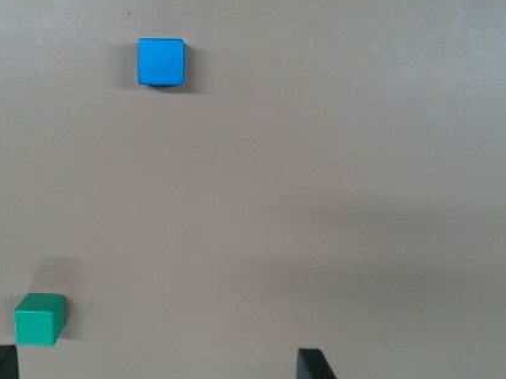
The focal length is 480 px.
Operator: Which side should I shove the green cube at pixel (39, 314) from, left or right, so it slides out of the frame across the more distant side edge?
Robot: left
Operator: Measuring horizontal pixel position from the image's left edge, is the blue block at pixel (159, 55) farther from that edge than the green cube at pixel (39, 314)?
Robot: yes
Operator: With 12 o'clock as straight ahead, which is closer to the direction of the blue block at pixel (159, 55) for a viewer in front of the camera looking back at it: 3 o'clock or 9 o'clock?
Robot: 3 o'clock
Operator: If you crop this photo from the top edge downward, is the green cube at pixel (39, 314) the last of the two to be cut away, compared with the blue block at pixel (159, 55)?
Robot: yes
